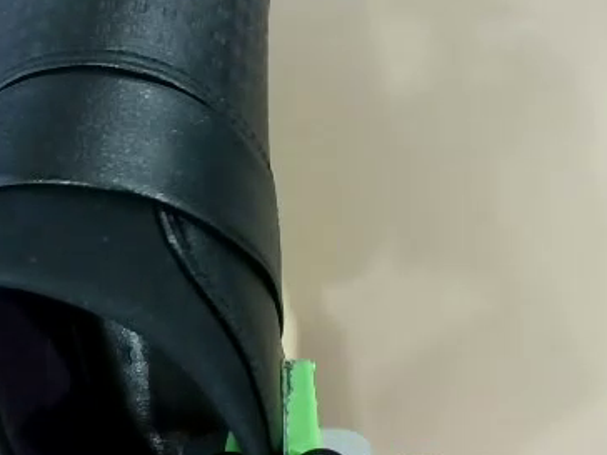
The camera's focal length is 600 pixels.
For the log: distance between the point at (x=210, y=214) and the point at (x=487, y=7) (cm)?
My estimate is 33.2 cm.

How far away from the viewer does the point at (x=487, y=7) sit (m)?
I'd estimate 0.366 m.

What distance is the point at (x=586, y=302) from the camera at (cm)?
39.7 cm or so.

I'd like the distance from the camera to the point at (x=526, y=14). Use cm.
It's about 36.5 cm away.

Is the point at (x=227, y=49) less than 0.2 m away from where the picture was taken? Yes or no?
Yes.

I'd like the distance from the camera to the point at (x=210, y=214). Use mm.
Roughly 98 mm.

